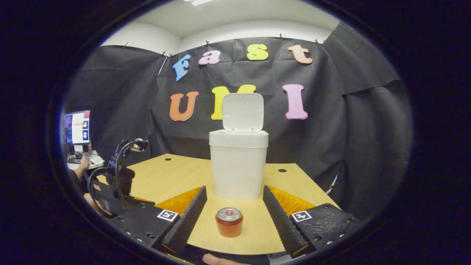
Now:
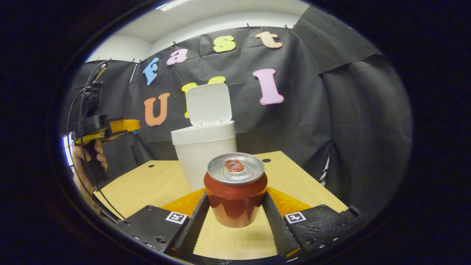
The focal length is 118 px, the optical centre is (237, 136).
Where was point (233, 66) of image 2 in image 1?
[264, 76]
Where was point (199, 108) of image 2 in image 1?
[234, 113]
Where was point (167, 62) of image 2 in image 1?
[199, 61]
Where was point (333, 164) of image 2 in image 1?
[340, 182]
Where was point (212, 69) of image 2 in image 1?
[244, 76]
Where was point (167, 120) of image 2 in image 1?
[193, 117]
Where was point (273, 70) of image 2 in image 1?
[301, 86]
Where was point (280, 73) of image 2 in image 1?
[307, 90]
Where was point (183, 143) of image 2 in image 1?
[218, 145]
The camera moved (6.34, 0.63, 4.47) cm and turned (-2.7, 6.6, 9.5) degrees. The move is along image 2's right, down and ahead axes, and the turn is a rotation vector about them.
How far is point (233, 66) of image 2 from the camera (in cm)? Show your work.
Same point in image 1: (264, 76)
Lens distortion: too large to triangulate
Estimated depth ≈ 73.8 cm
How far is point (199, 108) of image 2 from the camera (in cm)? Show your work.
Same point in image 1: (234, 113)
Lens distortion: too large to triangulate
Estimated depth ≈ 47.6 cm
